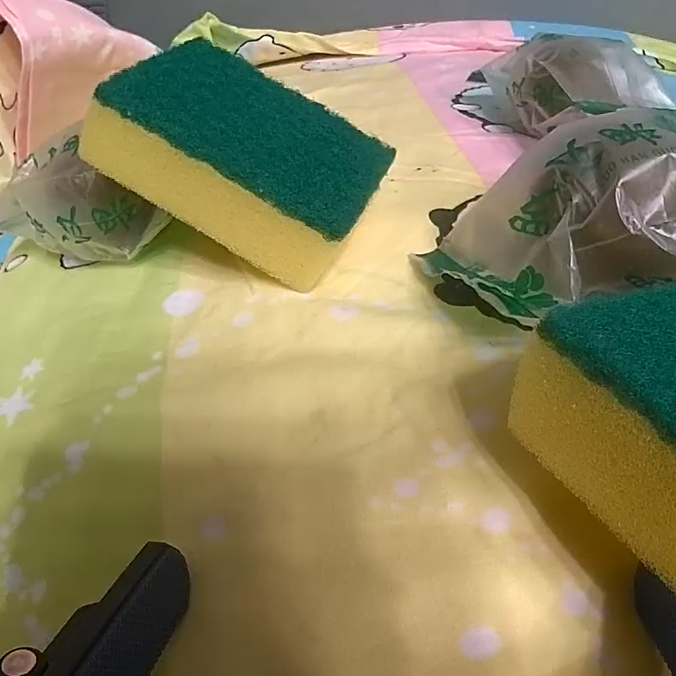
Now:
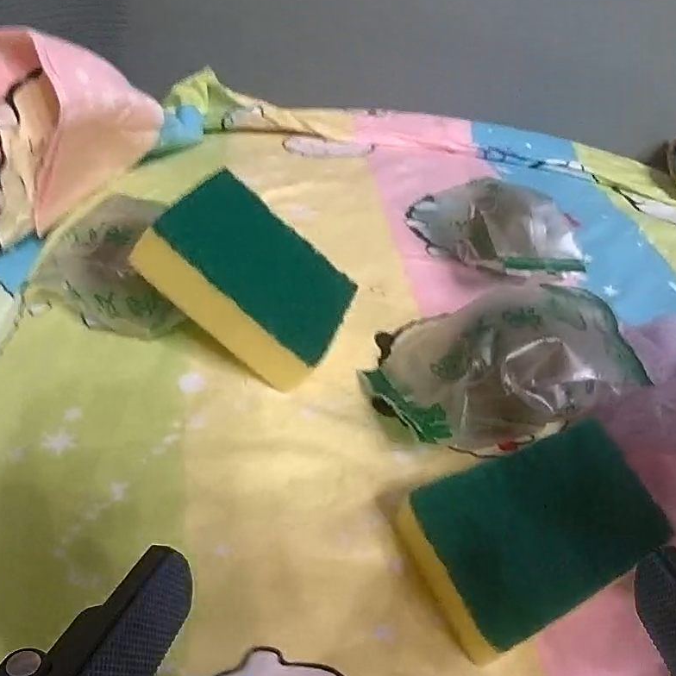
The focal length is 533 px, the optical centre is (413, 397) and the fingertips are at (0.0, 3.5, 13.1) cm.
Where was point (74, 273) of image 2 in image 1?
[35, 203]
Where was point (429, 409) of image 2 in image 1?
[517, 278]
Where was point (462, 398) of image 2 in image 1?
[565, 248]
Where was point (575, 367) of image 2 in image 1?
out of view
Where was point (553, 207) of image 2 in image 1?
[628, 51]
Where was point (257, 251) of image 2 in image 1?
[244, 110]
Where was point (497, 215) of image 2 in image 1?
[561, 61]
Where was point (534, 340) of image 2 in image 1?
[653, 155]
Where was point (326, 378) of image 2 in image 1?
[364, 269]
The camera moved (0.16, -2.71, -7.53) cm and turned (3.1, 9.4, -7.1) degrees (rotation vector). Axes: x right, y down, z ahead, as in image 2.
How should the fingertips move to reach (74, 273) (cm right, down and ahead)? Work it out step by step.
In image 1: (35, 203)
Lens distortion: too large to triangulate
Depth ≈ 20.8 cm
Right of the camera ≈ -15.9 cm
Down from the camera ≈ -5.8 cm
Offset = (right, down, depth) − fingertips = (-15.9, -5.8, 20.8) − (0.0, 3.5, 13.1) = (-15.9, -9.3, 7.7) cm
Between the fingers? no
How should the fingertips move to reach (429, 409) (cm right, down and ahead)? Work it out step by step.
In image 1: (517, 278)
Lens distortion: small
Corrected for the turn = (517, 278) rotated by (-3.1, -9.4, 7.1) degrees = (440, 318)
Shift in y = 318 − 409 = -91 px
Pixels from centre = 318 − 397 = -79 px
Depth = (focal length × move down − pixels from centre × move ahead) / shift = (533 × (-2.71) − (-79) × (-7.53)) / (-91) = (-1444.43 − 594.87) / (-91) = -2039.3 / (-91) = 22.4 cm
Right of the camera = (x − centre x) × depth / focal length = (429 − 413) × 22.4 / 533 = 0.7 cm
Down from the camera = (y − centre y) × depth / focal length = (409 − 397) × 22.4 / 533 = 0.5 cm
Offset = (right, down, depth) − fingertips = (0.7, 0.5, 22.4) − (0.0, 3.5, 13.1) = (0.7, -3.0, 9.3) cm
Between the fingers? no
